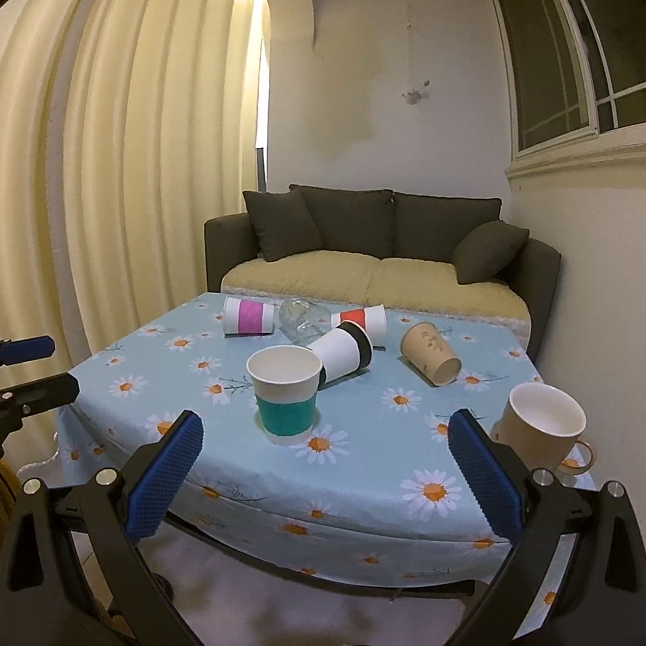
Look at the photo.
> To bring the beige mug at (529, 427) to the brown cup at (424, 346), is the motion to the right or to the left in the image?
Left
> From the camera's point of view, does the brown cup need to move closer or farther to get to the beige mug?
Closer
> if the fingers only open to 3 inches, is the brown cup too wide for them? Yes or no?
No
